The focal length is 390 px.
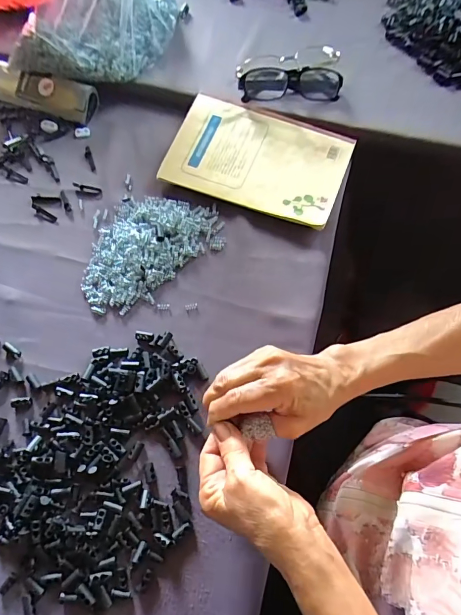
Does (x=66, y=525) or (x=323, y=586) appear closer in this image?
(x=323, y=586)

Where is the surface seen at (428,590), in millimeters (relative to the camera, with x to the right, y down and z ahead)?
(137, 200, 245)

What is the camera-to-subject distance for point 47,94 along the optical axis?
555 mm

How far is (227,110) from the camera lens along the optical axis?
54.8 centimetres

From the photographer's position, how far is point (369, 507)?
0.329 metres

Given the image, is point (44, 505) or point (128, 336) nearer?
point (44, 505)

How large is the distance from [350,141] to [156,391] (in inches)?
15.57

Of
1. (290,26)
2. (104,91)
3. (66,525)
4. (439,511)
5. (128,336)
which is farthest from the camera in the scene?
(290,26)

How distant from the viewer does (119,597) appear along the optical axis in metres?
0.281

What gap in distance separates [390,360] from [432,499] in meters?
0.114

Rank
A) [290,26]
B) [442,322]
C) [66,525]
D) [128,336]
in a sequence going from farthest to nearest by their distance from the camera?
[290,26], [128,336], [442,322], [66,525]

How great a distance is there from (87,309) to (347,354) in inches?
10.63

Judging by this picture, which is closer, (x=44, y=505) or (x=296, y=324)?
(x=44, y=505)

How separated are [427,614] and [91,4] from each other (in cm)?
77.9

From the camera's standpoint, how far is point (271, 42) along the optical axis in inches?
24.89

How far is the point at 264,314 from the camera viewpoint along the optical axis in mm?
422

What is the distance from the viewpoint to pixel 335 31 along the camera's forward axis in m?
0.633

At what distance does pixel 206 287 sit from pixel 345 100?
1.074 ft

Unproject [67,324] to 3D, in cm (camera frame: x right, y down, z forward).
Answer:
(-17.6, 2.6, 41.1)

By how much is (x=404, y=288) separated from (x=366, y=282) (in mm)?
98

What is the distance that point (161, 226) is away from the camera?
461mm

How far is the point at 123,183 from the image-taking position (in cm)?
50.6

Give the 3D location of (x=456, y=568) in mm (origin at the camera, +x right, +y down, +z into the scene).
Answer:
(149, 176, 238)
